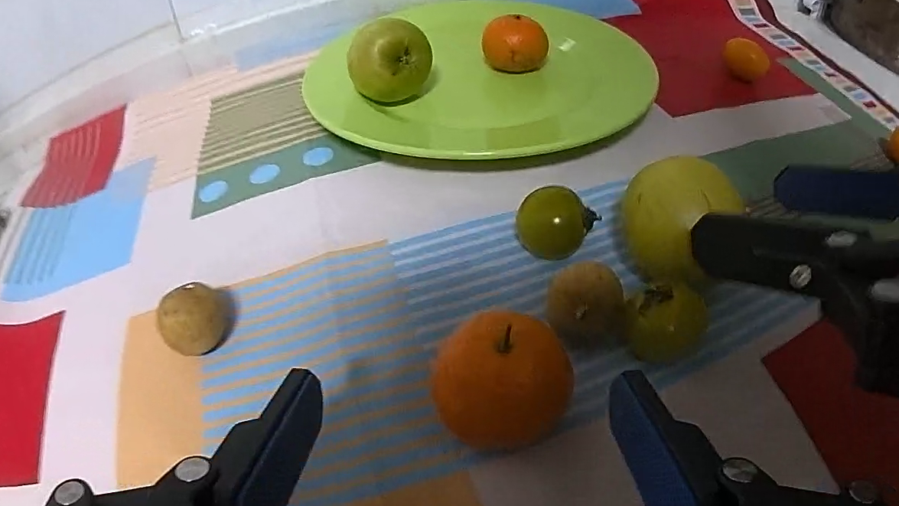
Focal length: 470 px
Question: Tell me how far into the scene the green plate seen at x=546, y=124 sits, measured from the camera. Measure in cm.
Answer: ~23.4cm

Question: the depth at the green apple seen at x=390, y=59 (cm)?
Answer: ~23.7cm

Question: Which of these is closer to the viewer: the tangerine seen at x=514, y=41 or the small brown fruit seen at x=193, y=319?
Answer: The small brown fruit

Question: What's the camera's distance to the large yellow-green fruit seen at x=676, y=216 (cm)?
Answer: ~14.5cm

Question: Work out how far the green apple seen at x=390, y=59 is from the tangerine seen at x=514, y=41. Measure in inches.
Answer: ~3.1in

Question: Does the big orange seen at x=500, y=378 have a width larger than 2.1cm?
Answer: Yes

